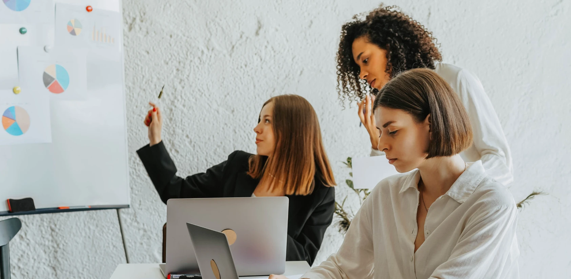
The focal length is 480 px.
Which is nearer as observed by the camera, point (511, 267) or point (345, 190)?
point (511, 267)

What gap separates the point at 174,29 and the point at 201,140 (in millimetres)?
583

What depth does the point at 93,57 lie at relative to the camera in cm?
212

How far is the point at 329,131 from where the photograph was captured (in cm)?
257

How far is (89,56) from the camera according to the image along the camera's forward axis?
6.94 feet

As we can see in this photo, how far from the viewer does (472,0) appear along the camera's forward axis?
261cm

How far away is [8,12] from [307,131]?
1.35m

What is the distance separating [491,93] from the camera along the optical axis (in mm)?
2625

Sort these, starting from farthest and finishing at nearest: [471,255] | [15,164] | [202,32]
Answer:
[202,32] > [15,164] > [471,255]

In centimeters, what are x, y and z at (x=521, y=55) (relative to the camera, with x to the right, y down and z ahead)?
(131, -47, 262)

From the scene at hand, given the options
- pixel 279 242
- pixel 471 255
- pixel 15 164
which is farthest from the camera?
pixel 15 164

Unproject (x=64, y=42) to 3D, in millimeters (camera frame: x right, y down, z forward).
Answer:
(-957, -421, 2079)

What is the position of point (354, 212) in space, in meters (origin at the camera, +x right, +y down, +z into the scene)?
(0.37, 0.40, 2.58)

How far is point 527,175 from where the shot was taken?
263 centimetres

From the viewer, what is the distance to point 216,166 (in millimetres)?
2277

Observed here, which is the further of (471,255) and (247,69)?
(247,69)

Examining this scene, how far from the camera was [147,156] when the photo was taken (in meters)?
2.09

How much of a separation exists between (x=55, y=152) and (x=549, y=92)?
2.54 m

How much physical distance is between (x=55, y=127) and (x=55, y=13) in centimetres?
49

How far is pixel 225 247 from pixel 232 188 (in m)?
1.28

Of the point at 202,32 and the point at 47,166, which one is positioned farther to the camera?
the point at 202,32

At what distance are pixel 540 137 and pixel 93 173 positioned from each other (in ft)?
7.65

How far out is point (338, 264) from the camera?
1218 mm
